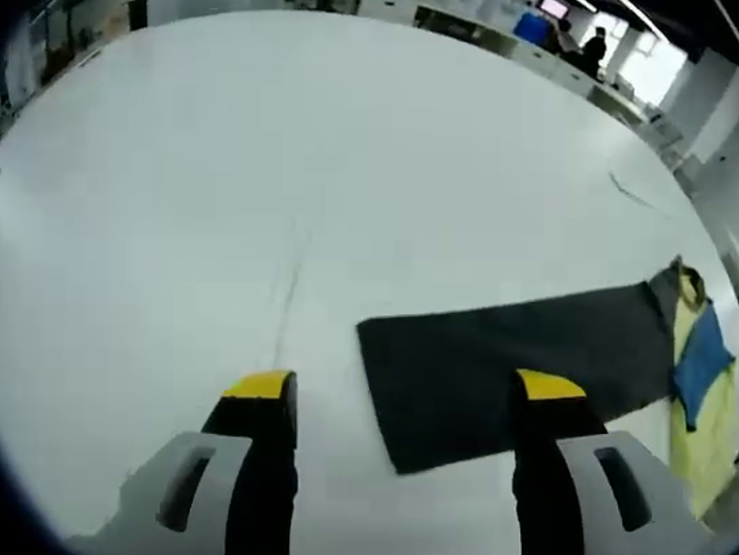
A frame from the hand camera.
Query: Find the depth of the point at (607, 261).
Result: Around 0.23 m.
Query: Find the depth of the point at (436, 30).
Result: Around 2.07 m.
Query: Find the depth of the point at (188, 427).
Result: Around 0.11 m.
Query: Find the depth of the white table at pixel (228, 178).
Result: Around 0.20 m.
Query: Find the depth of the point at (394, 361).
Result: Around 0.15 m.
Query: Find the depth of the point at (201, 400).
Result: Around 0.12 m.
